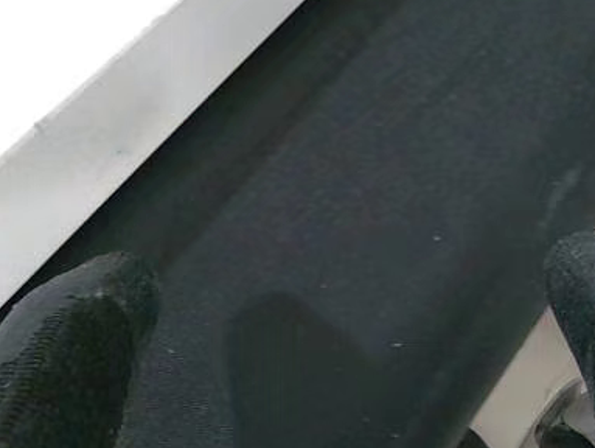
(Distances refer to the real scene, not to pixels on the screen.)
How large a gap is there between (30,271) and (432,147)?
0.323 ft

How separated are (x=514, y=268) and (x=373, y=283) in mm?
33

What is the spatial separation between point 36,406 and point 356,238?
9.4cm

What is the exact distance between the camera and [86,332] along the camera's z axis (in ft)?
0.258

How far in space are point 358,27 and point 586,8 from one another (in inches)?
2.58

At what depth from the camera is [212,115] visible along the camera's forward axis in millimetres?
162

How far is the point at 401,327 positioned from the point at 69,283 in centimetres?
7.9

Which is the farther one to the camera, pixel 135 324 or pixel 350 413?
pixel 350 413

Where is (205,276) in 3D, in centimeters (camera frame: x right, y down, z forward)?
(-2.1, 1.2, 14.6)

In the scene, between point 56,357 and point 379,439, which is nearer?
point 56,357

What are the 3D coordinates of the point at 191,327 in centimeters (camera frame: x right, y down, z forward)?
(-2.3, 2.3, 14.1)

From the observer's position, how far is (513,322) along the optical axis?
140 millimetres

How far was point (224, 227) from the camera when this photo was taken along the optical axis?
0.493ft

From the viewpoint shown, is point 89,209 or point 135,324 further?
point 89,209

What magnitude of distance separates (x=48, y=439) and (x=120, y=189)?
0.092 meters

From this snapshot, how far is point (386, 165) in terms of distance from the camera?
0.516 ft

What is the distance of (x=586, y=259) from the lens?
8.8 centimetres

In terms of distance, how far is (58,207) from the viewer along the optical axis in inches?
5.28

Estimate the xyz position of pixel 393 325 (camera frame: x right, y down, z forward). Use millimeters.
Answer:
(21, 22, 140)

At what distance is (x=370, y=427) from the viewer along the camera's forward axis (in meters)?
0.129

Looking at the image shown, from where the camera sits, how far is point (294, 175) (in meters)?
0.157
